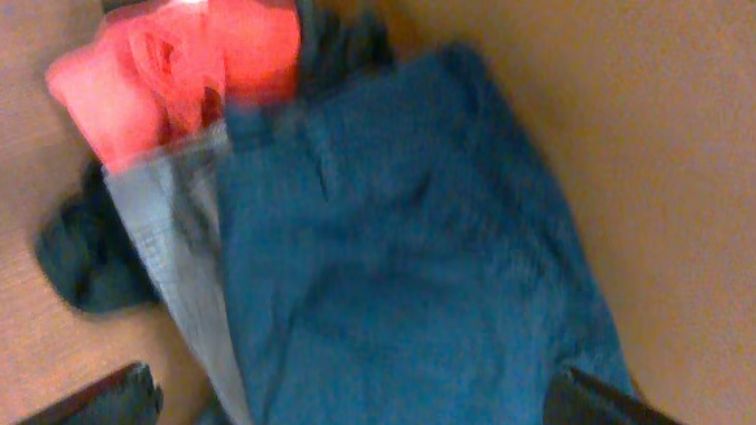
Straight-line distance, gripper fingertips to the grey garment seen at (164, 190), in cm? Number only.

16.7

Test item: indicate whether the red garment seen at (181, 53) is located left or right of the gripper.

left

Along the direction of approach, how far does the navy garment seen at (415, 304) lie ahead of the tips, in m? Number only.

0.116

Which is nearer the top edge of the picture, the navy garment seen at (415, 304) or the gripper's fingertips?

the navy garment seen at (415, 304)

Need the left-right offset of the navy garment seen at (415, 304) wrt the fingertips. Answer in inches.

right: 1.3

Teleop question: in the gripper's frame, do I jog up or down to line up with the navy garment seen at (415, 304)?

down

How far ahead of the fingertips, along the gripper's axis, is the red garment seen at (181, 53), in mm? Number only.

192

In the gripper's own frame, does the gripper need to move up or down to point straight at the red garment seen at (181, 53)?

up

